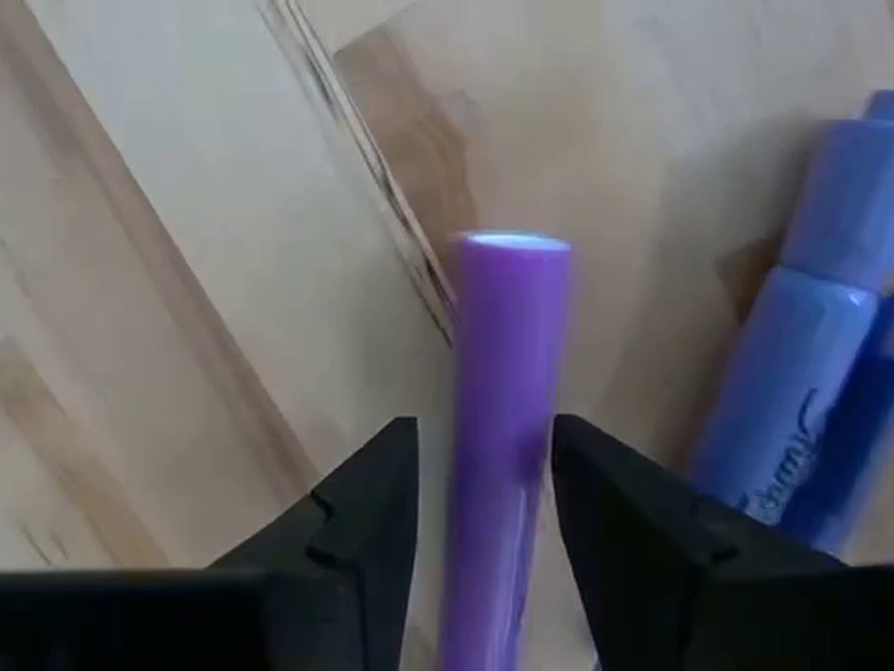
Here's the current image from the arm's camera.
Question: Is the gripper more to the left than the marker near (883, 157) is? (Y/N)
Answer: Y.

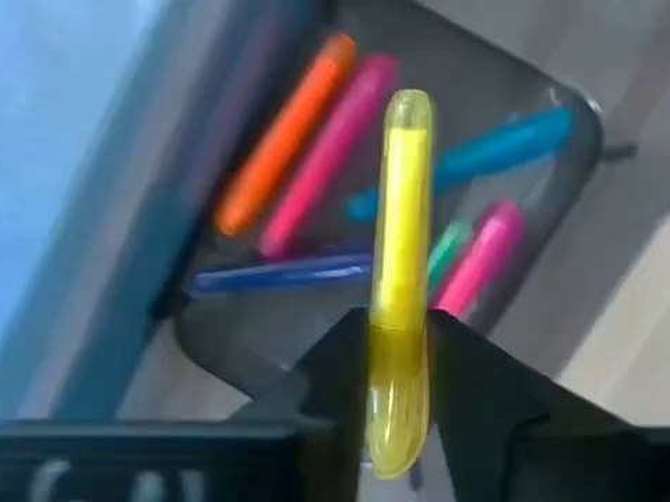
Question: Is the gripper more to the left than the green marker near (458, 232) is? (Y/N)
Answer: Y.

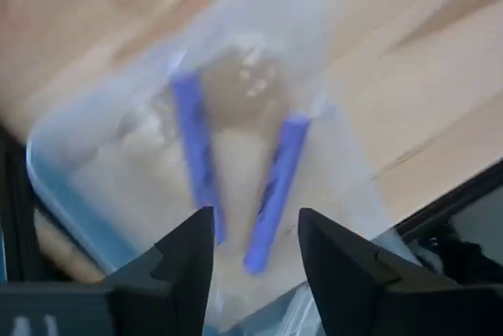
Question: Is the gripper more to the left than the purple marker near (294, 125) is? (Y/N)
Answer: Y.

